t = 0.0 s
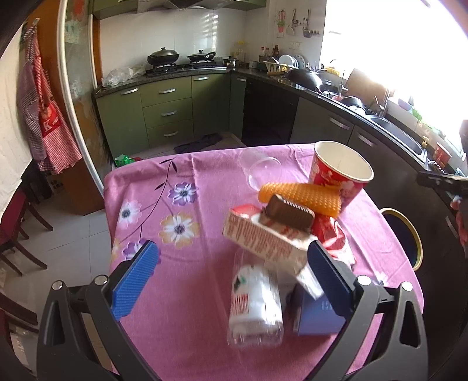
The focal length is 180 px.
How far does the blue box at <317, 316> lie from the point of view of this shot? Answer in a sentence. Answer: The camera is 155 mm from the blue box at <317, 316>.
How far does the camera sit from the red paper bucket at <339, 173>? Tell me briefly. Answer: Roughly 263 mm.
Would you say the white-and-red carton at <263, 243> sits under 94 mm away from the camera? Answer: no
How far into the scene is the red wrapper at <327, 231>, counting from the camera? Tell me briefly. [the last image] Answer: Looks like 242 mm.
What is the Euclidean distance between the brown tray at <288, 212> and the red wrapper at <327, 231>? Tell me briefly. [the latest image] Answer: ~87 mm
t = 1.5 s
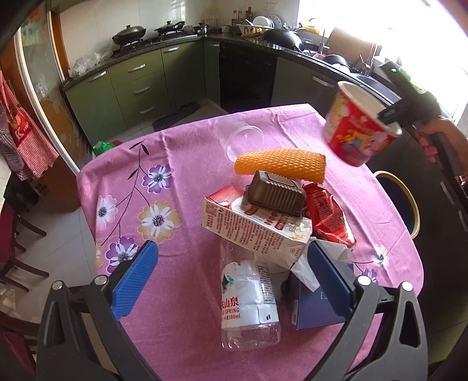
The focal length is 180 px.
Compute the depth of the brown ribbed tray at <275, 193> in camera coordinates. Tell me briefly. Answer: Roughly 183 mm.
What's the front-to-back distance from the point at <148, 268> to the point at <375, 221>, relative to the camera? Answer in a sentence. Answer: The point at <375, 221> is farther by 169 mm.
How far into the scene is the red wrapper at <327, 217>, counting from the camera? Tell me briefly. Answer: 217 mm from the camera.
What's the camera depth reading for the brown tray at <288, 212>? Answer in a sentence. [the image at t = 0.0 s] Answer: Its depth is about 215 mm.
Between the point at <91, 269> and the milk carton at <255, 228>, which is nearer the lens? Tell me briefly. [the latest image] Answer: Going with the milk carton at <255, 228>.
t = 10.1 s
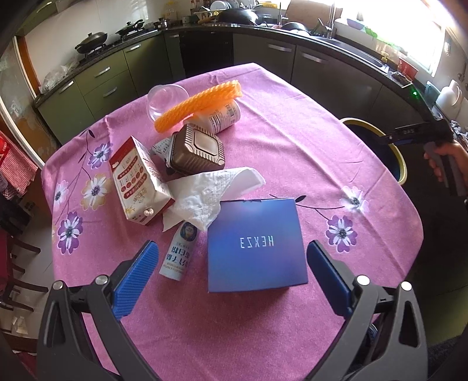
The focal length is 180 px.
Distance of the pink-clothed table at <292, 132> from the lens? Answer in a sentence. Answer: I'd say 276 mm.
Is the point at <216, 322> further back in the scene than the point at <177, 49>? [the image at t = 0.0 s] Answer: no
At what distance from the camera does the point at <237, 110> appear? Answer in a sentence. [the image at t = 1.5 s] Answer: The depth is 1398 mm.
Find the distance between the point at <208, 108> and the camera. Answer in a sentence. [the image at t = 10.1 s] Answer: It's roughly 237 mm from the lens.
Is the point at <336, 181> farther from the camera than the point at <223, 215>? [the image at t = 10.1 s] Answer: yes
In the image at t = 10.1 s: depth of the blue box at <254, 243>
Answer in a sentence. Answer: I'd estimate 134 mm.
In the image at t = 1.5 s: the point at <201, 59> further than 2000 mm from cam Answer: no
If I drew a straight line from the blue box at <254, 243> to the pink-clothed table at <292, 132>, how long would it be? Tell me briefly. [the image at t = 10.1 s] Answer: Roughly 216 mm.
